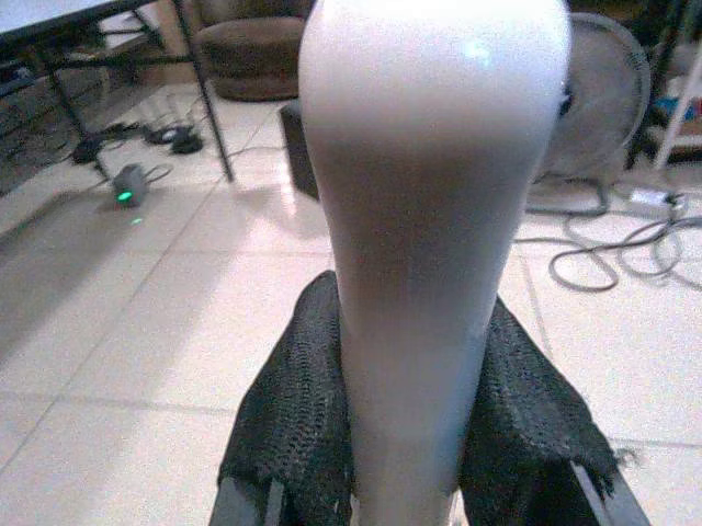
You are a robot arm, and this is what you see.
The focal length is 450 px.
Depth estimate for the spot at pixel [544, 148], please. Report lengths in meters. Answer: about 0.062 metres
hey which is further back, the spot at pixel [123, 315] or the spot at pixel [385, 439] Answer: the spot at pixel [123, 315]
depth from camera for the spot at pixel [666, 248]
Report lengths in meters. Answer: about 1.090 metres
